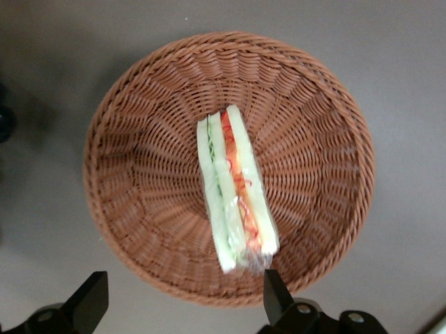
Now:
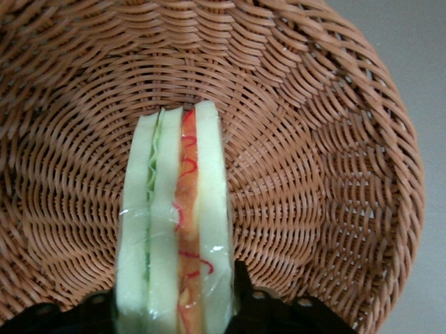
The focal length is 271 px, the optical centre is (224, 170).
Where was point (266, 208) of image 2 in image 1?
[281, 161]
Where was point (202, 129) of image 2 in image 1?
[232, 120]
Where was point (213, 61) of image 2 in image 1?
[232, 81]
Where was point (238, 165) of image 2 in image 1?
[258, 139]
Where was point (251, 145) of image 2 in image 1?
[263, 125]
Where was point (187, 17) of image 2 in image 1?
[213, 64]
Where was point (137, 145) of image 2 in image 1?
[200, 137]
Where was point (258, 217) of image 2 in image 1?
[277, 168]
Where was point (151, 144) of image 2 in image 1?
[207, 134]
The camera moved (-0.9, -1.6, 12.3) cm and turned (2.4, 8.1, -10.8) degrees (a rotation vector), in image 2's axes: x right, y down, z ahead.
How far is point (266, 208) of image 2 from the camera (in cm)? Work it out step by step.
Same point in image 1: (281, 161)
Lens distortion: small
Without the rotation = (281, 161) rotated by (-2.4, -8.1, 10.8) degrees = (242, 179)
Parallax in y = 179 - 208 = -29 px
Pixels from centre = 179 - 170 = 9 px
Depth = (focal length * move down - pixels from centre * move ahead) / parallax = (271 * (-1.6) - 9 * 12.3) / (-29) = (-433.6 - 110.7) / (-29) = -544.3 / (-29) = 18.8 cm
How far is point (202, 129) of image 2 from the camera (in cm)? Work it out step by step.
Same point in image 1: (232, 120)
Lens distortion: small
Without the rotation = (232, 120) rotated by (-2.4, -8.1, 10.8) degrees = (202, 130)
Parallax in y = 130 - 129 = 1 px, too small to triangulate
Estimated depth ≈ 14.2 cm
